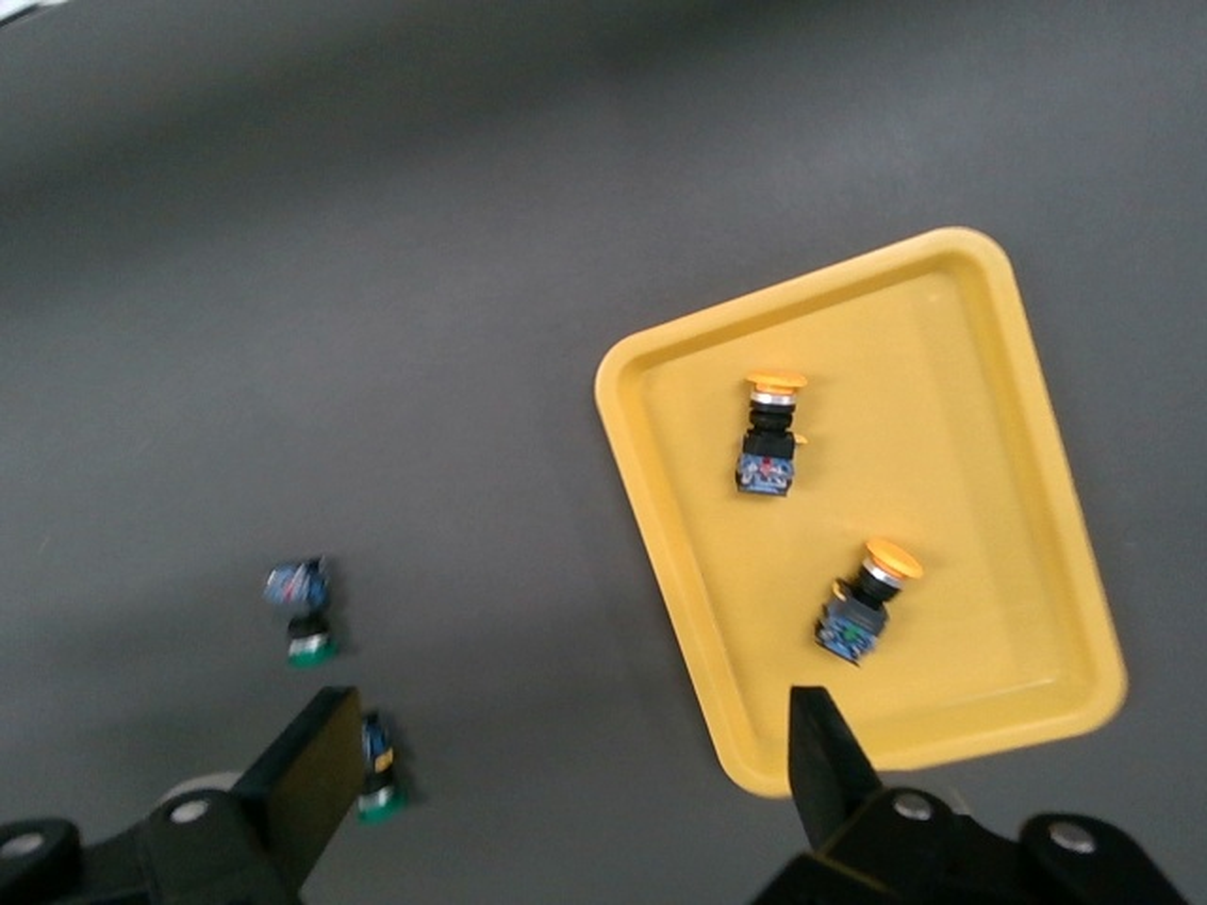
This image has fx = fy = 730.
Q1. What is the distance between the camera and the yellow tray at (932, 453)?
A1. about 18.9 inches

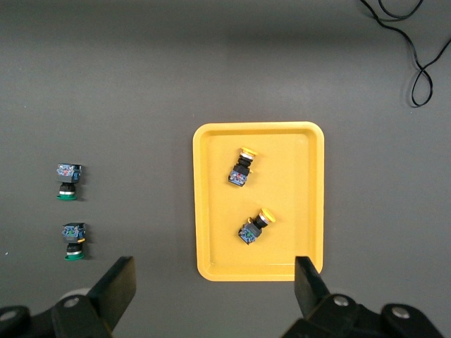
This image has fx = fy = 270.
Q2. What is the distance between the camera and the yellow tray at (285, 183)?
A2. about 23.0 inches

